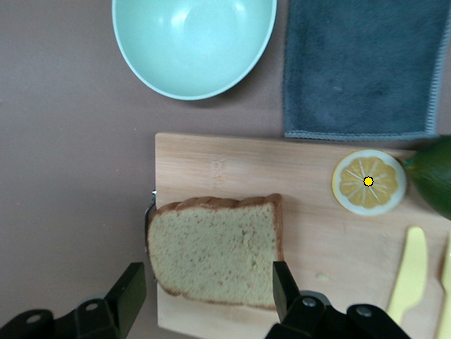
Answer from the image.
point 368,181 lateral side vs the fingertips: Right.
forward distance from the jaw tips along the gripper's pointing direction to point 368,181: 73 millimeters.
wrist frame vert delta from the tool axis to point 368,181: 42 millimeters up.
